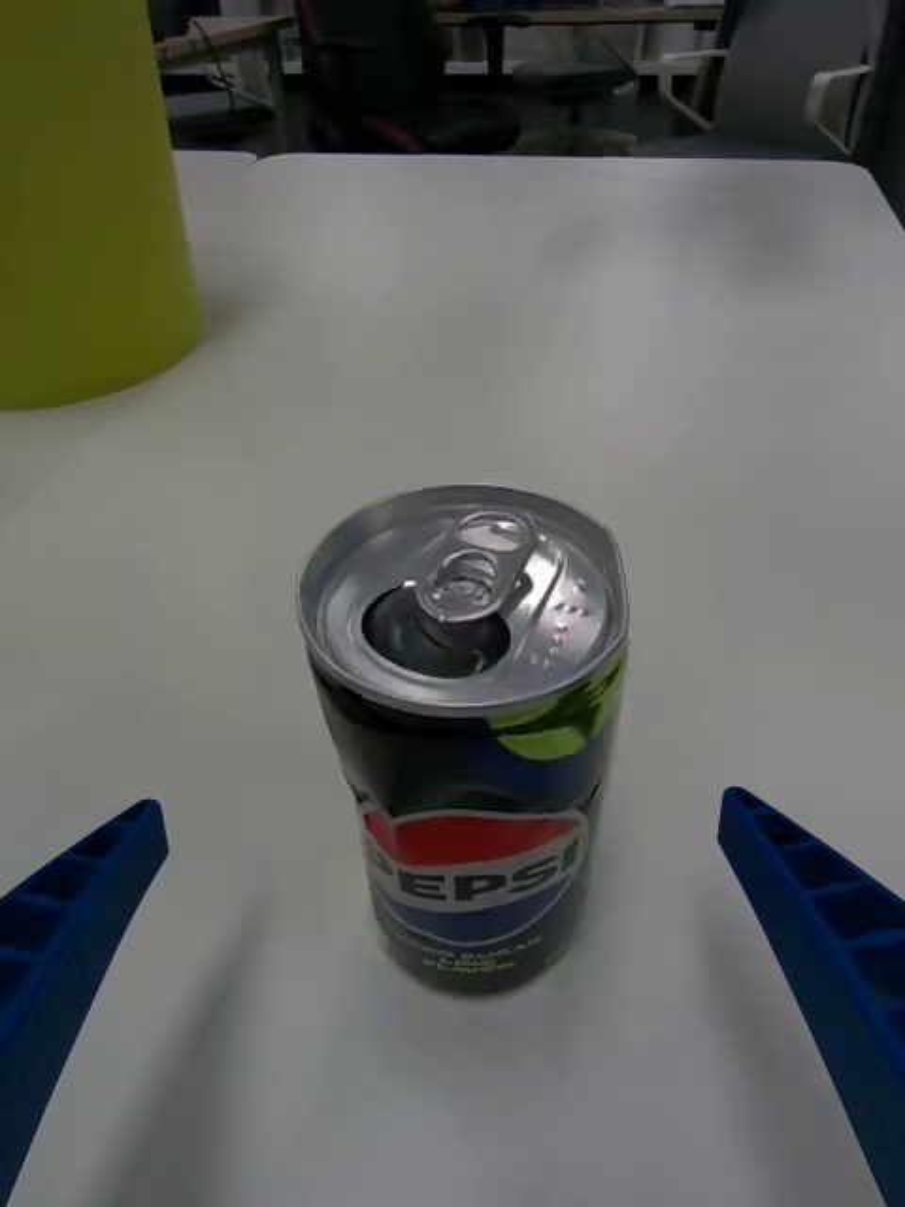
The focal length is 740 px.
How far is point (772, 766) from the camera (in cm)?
20.7
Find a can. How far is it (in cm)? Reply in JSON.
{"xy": [470, 755], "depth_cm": 10.5}
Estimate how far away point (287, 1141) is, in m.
0.148
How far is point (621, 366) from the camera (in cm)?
39.1
